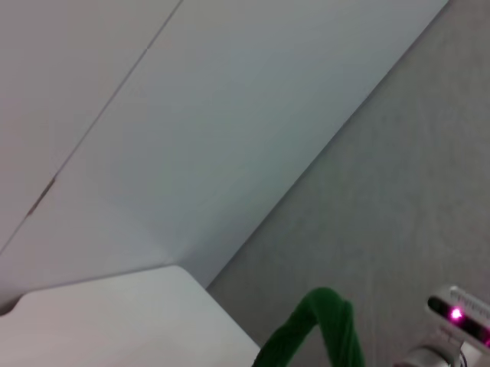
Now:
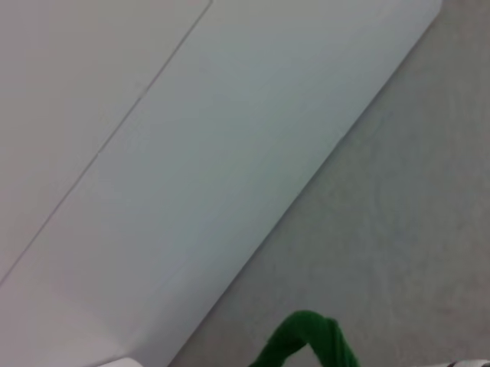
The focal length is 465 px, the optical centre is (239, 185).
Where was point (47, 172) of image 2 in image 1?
[104, 52]
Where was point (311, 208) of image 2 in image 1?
[359, 132]
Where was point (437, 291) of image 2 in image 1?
[488, 219]
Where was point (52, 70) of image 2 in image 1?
out of view
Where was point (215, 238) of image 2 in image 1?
[262, 154]
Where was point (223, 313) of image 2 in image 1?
[267, 235]
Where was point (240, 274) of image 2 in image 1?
[283, 198]
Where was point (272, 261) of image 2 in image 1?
[316, 186]
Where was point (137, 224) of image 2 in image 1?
[189, 125]
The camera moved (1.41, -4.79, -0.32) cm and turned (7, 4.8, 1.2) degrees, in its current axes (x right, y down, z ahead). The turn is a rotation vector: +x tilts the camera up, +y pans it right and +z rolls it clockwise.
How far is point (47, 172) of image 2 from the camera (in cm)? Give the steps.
Same point in image 1: (104, 52)
Lens distortion: small
Without the rotation = (104, 52) rotated by (-7, -4.8, -1.2) degrees = (63, 112)
Shift in y = 112 - 172 = -60 px
Pixels from centre = 112 - 185 = -73 px
Depth = (focal length · move down - pixels from centre · move ahead) / shift = (465 · (-4.79) - (-73) · (-0.32)) / (-60) = (-2227.35 - 23.36) / (-60) = -2250.71 / (-60) = 37.5 cm
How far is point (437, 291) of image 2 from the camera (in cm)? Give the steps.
Same point in image 1: (488, 219)
Lens distortion: small
Without the rotation = (488, 219) rotated by (-7, -4.8, -1.2) degrees = (444, 270)
Shift in y = 270 - 291 = -21 px
Pixels from centre = 270 - 185 = 85 px
Depth = (focal length · move down - pixels from centre · move ahead) / shift = (465 · (-4.79) - 85 · (-0.32)) / (-21) = (-2227.35 - (-27.2)) / (-21) = -2200.15 / (-21) = 104.8 cm
